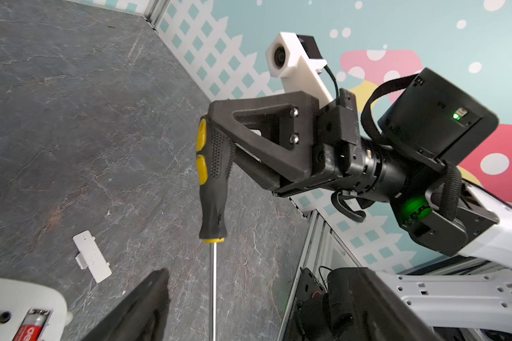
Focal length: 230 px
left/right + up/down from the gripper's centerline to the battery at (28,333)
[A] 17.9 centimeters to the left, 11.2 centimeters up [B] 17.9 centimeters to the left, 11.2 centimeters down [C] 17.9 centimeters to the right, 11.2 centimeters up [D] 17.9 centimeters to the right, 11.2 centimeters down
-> B
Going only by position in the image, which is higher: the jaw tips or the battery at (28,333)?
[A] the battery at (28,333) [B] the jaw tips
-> B
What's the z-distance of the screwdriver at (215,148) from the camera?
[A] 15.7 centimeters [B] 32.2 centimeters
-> A
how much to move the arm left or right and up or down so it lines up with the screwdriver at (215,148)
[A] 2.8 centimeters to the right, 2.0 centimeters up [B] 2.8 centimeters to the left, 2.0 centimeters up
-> B
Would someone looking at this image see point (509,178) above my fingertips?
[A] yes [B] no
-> A
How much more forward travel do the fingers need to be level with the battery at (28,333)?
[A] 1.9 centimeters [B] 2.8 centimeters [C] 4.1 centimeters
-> C
